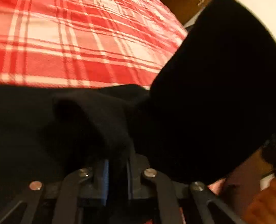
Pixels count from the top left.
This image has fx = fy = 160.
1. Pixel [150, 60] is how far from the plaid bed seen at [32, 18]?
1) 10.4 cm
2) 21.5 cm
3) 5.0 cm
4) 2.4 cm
2) 21.5 cm
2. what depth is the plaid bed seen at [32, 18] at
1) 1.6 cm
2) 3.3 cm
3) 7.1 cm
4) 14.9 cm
4) 14.9 cm
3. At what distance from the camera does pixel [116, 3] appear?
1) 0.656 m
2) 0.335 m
2) 0.335 m
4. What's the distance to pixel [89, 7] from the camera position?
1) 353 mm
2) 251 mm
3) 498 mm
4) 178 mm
2) 251 mm
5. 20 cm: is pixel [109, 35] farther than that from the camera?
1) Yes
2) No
1) Yes
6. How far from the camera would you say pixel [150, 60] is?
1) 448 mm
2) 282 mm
2) 282 mm
